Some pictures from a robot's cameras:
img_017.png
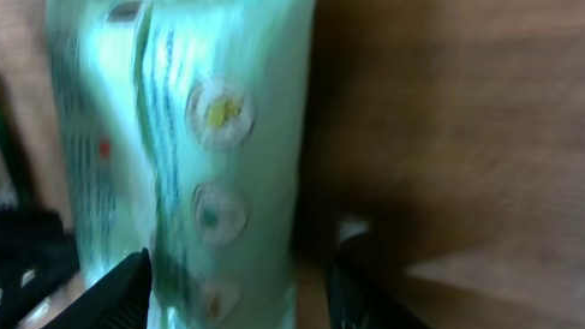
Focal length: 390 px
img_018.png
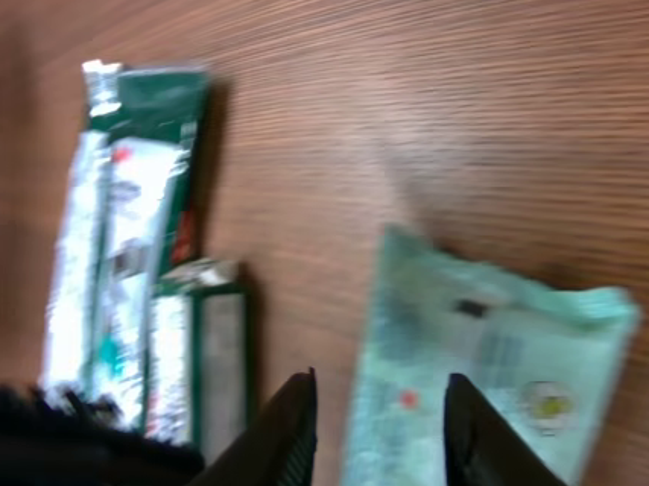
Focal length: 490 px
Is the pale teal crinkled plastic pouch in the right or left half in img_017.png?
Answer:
left
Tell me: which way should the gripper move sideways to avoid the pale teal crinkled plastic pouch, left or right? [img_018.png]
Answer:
left
